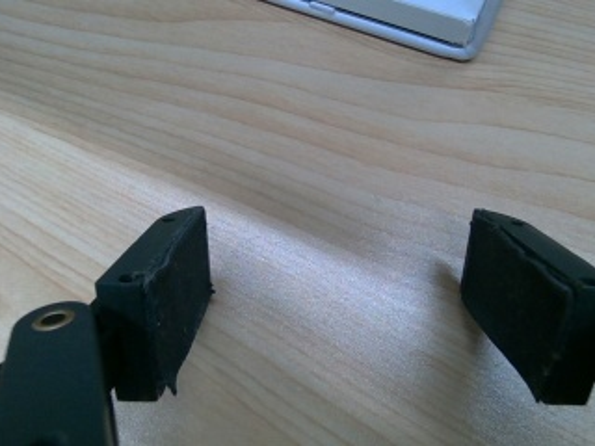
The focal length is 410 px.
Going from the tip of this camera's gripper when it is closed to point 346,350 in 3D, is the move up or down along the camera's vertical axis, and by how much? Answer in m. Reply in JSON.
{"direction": "down", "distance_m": 0.025}

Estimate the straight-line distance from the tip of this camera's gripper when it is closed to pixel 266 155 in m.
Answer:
0.037

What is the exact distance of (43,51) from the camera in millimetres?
151

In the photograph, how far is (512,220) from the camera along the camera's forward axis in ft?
0.269

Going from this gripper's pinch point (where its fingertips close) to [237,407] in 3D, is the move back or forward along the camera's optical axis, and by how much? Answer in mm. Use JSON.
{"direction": "back", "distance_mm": 19}

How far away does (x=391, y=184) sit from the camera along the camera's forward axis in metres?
0.121

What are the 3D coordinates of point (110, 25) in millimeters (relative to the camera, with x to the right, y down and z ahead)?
(-72, -77, 157)

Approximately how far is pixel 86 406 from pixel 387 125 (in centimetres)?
11.4

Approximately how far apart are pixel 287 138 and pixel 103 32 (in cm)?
8.9

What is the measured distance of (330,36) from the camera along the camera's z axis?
153 millimetres

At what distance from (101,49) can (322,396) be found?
14.3 centimetres

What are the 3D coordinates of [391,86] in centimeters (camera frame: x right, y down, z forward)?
(3.3, -4.8, 14.0)

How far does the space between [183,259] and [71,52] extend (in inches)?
4.64

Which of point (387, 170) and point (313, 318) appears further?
point (387, 170)

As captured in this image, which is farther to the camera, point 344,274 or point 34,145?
point 34,145

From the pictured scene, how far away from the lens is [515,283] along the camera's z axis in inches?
2.89

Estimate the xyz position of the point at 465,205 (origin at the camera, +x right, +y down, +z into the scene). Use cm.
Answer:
(4.9, -0.5, 11.7)

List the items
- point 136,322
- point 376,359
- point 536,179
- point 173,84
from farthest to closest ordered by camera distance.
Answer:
1. point 173,84
2. point 536,179
3. point 376,359
4. point 136,322

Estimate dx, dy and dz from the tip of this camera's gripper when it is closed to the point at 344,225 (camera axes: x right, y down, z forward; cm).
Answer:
(0.3, -0.6, 0.3)

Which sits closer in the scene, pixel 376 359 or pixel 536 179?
pixel 376 359

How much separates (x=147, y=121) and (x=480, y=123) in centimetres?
11.0

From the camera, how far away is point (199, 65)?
146 mm

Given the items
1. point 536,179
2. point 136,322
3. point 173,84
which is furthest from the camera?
point 173,84

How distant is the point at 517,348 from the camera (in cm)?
7.3

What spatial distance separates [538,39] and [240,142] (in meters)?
0.121

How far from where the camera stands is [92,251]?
113 mm

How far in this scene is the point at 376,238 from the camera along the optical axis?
0.113 metres
